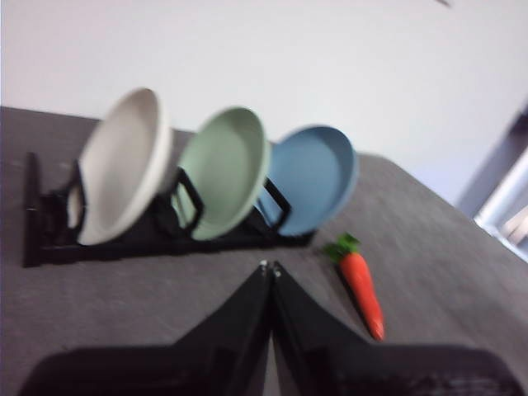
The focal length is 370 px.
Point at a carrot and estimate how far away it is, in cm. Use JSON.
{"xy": [343, 252], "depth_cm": 60.1}
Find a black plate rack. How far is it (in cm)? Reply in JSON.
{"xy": [157, 234], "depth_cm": 51.9}
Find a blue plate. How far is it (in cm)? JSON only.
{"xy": [314, 162], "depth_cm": 62.2}
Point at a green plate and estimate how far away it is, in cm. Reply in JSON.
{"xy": [224, 160], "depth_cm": 56.0}
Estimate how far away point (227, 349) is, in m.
0.07
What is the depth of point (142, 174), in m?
0.43
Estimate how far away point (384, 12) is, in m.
0.91
